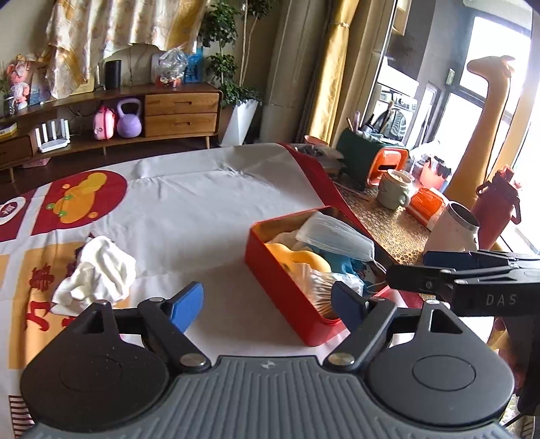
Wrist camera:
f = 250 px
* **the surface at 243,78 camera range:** 61.7in
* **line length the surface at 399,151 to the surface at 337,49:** 45.0in
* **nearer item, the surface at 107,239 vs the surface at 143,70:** the surface at 107,239
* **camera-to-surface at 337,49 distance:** 50.5in
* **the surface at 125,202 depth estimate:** 16.7in
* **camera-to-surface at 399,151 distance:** 23.6in
